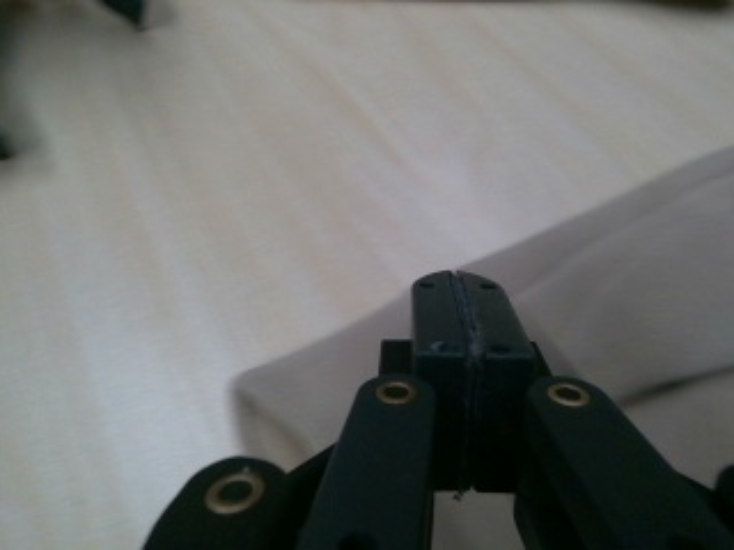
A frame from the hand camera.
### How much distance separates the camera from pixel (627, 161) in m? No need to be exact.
0.16 meters.

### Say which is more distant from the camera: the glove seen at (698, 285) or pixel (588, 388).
The glove seen at (698, 285).

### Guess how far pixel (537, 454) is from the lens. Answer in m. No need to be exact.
0.06 meters.

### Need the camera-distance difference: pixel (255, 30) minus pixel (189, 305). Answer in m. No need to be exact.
0.06 meters.

